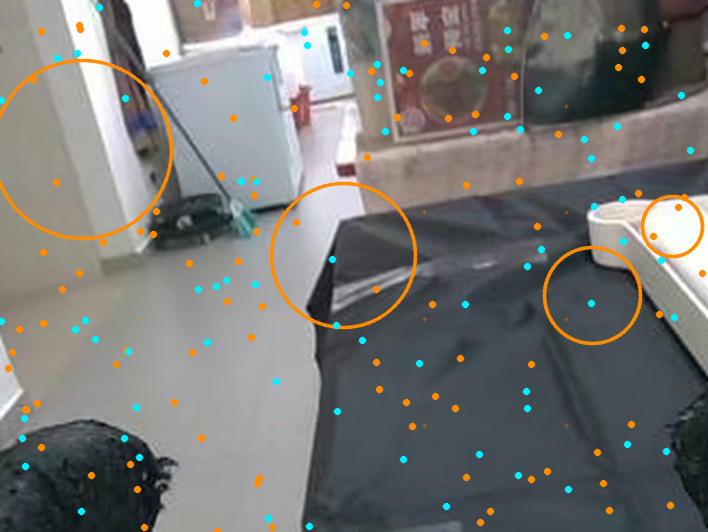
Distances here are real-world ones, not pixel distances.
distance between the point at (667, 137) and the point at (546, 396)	32.2 inches
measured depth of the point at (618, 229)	25.1 inches
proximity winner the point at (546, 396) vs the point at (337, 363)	The point at (546, 396)
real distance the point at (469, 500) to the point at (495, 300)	9.9 inches
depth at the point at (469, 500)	15.9 inches
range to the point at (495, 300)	25.1 inches
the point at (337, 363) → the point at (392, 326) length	2.3 inches
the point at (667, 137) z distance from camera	47.5 inches
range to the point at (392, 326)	24.6 inches
